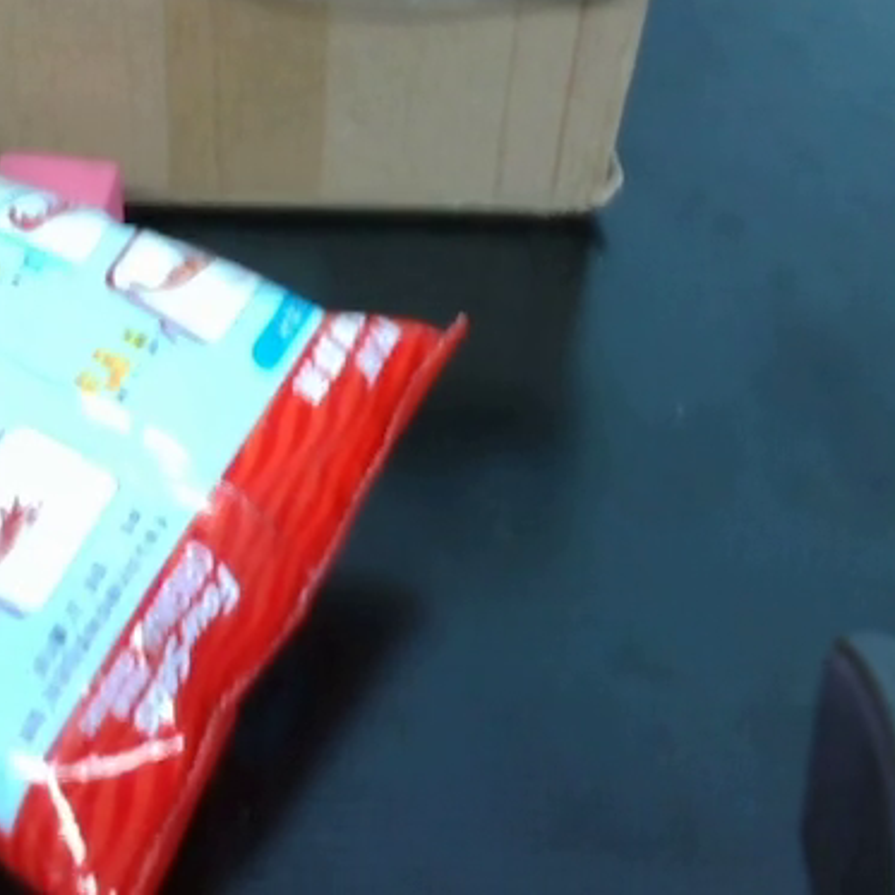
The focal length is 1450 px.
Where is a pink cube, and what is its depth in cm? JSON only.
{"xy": [80, 181], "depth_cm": 47.1}
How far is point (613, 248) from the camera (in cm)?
51.7
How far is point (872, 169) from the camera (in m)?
0.564
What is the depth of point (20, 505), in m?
0.320
